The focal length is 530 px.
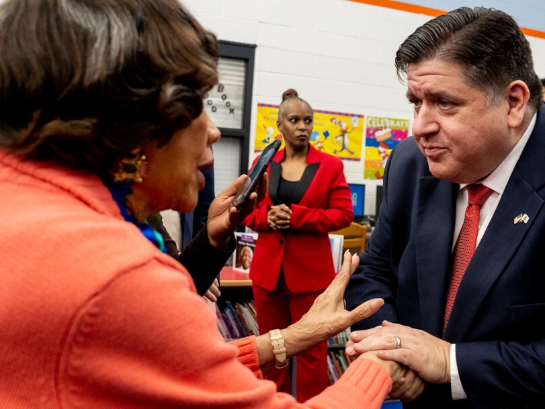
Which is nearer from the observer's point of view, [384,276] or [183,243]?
[384,276]

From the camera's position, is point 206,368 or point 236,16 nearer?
point 206,368

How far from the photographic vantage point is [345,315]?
134 cm

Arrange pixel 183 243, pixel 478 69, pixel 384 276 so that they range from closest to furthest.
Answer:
pixel 478 69, pixel 384 276, pixel 183 243

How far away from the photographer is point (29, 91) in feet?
2.36

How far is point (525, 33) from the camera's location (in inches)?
208

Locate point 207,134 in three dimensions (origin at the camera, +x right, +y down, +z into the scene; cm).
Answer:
(-12, -12, 94)

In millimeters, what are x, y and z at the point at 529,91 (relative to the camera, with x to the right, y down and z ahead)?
(634, -277, 1287)

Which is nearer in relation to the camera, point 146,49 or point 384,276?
point 146,49

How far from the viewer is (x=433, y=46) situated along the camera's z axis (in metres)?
1.28

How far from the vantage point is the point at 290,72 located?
447cm

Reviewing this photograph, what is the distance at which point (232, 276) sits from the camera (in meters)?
3.56

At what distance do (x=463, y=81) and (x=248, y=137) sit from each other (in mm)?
3228

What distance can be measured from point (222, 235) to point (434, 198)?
2.01ft

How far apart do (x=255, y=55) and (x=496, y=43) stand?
10.9 feet

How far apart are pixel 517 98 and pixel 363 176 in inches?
139

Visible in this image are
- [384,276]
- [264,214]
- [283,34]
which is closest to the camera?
[384,276]

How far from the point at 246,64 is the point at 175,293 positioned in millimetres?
3878

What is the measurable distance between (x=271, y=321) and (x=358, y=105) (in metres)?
2.35

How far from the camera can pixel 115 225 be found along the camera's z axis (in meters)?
0.71

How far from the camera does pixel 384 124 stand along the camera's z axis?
484 cm

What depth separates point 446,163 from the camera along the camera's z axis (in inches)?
52.5

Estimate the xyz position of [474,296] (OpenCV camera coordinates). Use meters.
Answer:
(0.48, 0.22, 1.25)
